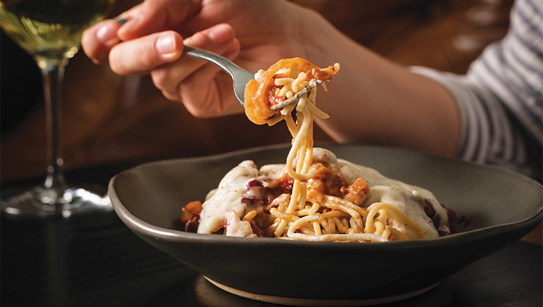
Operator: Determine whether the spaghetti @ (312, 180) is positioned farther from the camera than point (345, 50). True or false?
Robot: False
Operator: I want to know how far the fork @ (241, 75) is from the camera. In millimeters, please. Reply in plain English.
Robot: In this image, the depth of the fork @ (241, 75) is roughly 568 mm.
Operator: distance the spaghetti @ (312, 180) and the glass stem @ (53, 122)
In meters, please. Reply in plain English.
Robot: The vector from the spaghetti @ (312, 180) to the glass stem @ (53, 122) has a length of 0.267 m.
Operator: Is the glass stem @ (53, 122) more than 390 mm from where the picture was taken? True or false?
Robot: True
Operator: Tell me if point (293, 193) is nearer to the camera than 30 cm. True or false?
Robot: False
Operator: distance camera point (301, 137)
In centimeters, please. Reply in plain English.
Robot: Looking through the camera, point (301, 137) is about 54.2 cm away.
